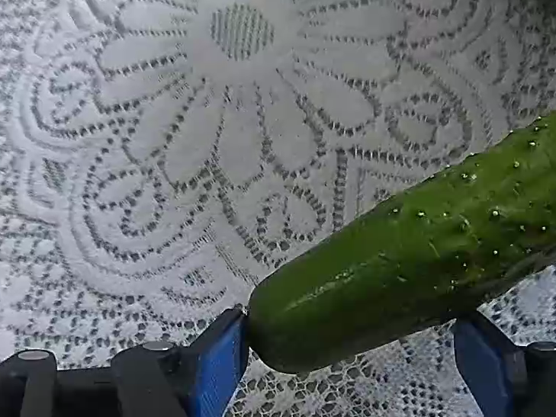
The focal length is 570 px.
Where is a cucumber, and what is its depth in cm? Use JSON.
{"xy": [462, 235], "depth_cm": 13.9}
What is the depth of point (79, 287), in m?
0.221
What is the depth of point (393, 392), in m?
0.201
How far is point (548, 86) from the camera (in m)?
0.243
